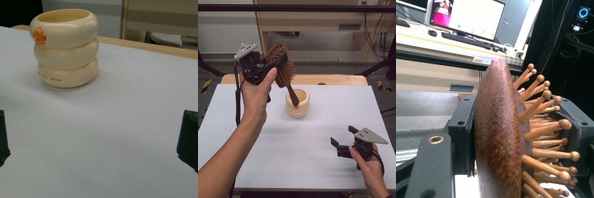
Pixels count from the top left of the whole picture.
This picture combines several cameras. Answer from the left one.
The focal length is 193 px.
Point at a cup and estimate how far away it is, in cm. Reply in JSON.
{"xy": [65, 49], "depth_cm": 26.6}
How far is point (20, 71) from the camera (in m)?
0.367
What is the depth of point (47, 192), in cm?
17.3
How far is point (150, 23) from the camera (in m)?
1.348
